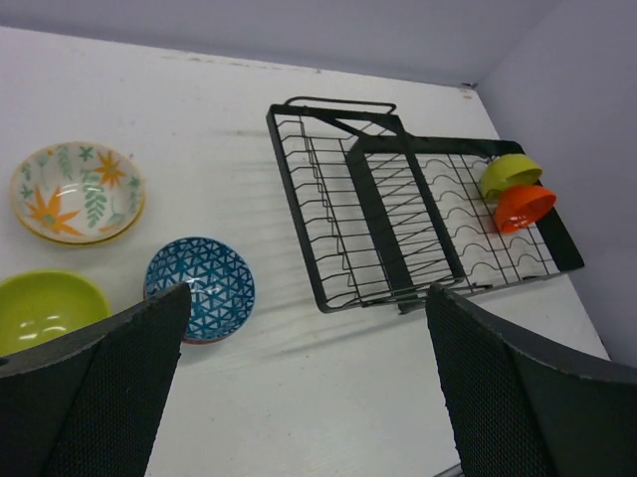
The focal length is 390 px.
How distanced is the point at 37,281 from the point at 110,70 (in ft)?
1.121

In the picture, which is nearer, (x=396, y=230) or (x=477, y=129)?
(x=396, y=230)

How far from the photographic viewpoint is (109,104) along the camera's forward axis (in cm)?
52.9

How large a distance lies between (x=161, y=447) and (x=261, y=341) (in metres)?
0.153

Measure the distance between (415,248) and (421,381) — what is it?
8.25 inches

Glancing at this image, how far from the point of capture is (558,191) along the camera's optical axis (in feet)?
2.789

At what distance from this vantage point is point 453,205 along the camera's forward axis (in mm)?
718

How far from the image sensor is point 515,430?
7.8 cm

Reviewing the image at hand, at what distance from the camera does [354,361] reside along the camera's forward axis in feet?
1.721

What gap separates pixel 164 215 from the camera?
49.8 centimetres

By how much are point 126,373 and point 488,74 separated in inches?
42.62

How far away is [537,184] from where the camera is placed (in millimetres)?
807

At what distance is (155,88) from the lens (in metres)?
0.571

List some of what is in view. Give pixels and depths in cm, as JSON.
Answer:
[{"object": "dish rack", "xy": [370, 199], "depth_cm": 59.6}, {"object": "lime bowl", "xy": [510, 174], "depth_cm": 68.9}]

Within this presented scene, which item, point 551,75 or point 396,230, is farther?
point 551,75

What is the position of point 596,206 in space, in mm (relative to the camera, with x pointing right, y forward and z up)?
(559, 789, 73)

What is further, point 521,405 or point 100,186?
point 100,186

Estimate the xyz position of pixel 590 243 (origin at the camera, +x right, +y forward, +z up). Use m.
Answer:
(0.556, 0.803, -0.005)
